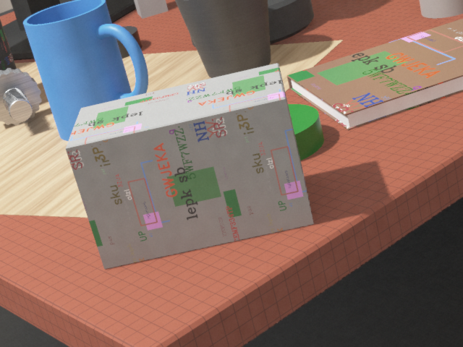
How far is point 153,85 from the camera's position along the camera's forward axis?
897 millimetres

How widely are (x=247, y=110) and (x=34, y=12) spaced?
2.278 ft

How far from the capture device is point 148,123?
557 mm

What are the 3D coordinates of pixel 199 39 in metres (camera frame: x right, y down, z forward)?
(-0.027, -0.114, 0.854)

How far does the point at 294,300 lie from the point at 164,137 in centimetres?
11.4

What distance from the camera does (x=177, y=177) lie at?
56.2 centimetres

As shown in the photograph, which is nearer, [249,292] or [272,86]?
[249,292]

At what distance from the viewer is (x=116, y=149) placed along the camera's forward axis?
555 millimetres

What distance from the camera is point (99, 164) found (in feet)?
1.831

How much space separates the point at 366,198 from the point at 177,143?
0.119 metres

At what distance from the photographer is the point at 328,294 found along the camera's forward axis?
206.4 centimetres

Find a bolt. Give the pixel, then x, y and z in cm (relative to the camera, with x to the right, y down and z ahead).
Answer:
(18, 96), at (-18.0, -6.5, 84.5)

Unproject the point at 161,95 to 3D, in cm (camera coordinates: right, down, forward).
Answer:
(-4.2, -4.6, 59.9)

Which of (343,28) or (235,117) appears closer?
(235,117)

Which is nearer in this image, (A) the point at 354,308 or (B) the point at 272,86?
(B) the point at 272,86

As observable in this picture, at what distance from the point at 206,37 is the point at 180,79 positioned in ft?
0.204

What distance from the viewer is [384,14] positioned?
933 millimetres

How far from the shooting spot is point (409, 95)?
700 mm
